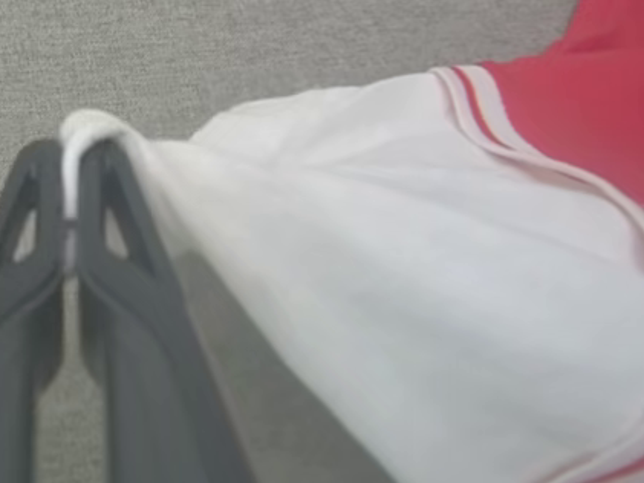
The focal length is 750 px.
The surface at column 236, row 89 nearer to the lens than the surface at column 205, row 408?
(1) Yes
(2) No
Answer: (2)
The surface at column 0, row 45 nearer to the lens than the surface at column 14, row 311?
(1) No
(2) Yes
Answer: (1)
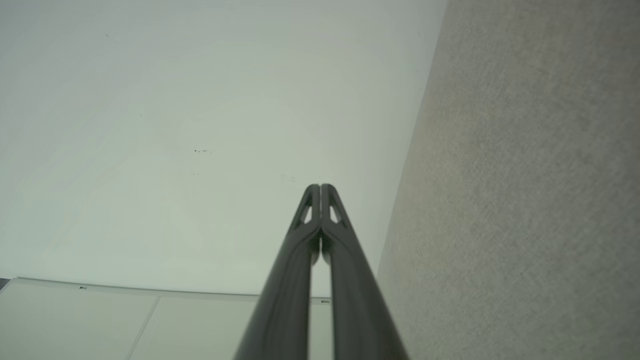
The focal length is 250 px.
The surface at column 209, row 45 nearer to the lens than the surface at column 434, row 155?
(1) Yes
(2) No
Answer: (2)
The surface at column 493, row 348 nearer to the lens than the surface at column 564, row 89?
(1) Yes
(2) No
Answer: (2)
